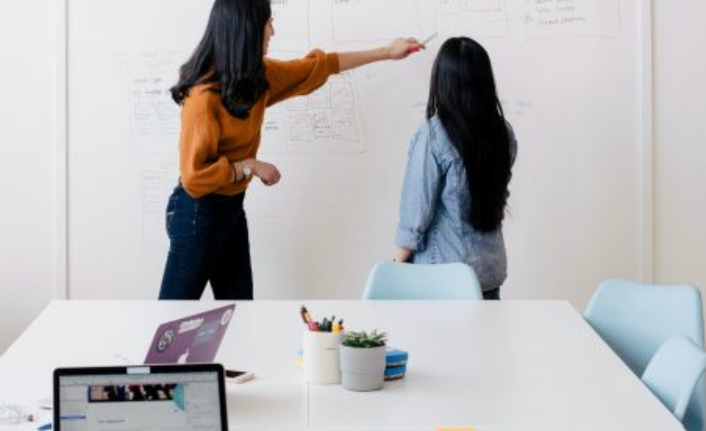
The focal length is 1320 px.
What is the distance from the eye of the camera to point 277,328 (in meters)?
3.60

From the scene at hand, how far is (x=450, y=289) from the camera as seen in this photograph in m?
4.16

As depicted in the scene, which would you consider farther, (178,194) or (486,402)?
(178,194)

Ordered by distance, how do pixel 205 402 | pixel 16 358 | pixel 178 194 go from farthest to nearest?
pixel 178 194 > pixel 16 358 > pixel 205 402

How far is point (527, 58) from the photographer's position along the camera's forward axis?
5.08 metres

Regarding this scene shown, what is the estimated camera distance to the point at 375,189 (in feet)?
16.8

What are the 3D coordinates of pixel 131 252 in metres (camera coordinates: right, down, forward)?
(-0.87, 0.14, 5.16)

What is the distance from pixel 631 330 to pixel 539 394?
3.03 feet

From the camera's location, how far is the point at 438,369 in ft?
10.6

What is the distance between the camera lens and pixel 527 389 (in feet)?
10.1

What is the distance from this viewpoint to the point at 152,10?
5.07m

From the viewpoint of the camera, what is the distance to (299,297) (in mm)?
5163

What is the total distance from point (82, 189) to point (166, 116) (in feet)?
1.45

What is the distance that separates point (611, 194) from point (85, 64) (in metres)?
2.11

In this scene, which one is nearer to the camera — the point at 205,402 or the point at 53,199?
the point at 205,402

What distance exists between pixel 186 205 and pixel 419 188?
31.8 inches

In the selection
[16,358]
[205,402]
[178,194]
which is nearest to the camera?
[205,402]

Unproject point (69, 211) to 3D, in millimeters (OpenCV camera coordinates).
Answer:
(-1114, -15, 5142)

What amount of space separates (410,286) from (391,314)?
41 cm

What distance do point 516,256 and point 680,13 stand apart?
1127 mm

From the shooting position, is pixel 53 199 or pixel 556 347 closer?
pixel 556 347

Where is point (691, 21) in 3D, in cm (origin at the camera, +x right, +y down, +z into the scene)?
(130, -75, 509)

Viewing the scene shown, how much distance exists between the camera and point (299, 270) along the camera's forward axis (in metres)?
5.16
